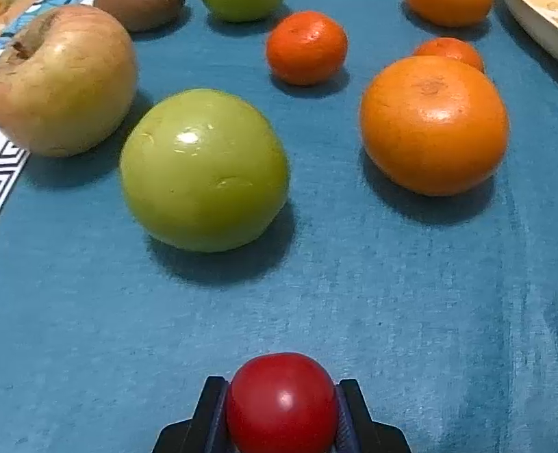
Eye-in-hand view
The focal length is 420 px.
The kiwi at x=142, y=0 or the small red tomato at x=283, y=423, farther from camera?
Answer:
The kiwi
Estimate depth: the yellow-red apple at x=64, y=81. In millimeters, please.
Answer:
141 millimeters
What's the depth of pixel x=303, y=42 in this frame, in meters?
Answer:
0.180 meters
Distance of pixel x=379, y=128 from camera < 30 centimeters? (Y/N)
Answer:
Y
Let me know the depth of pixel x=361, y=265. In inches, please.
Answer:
5.8 inches
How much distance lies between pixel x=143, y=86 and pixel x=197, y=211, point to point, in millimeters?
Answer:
123 millimeters
